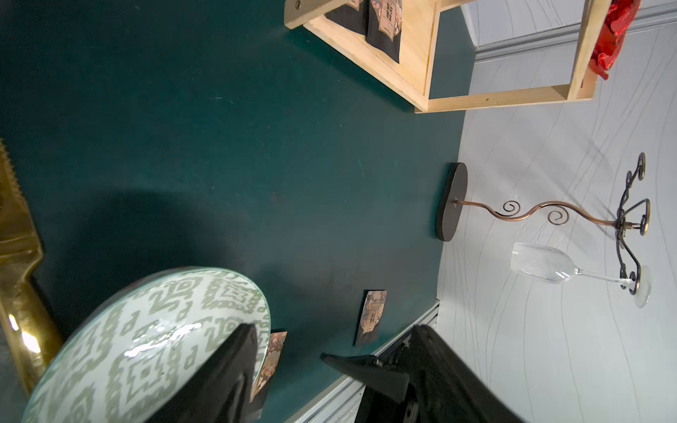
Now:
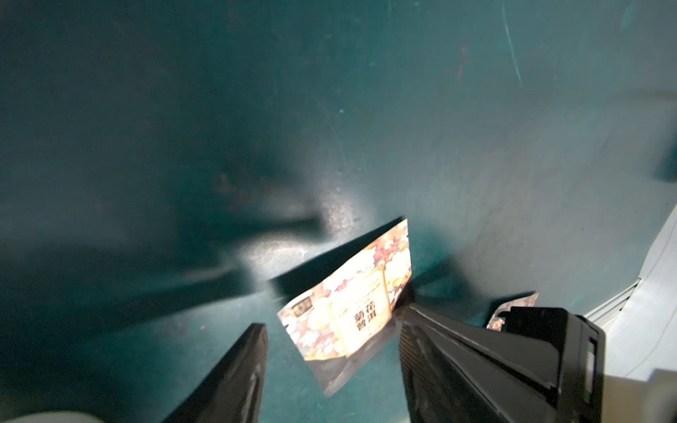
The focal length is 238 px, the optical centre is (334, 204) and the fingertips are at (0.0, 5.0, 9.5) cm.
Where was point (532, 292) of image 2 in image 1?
[383, 290]
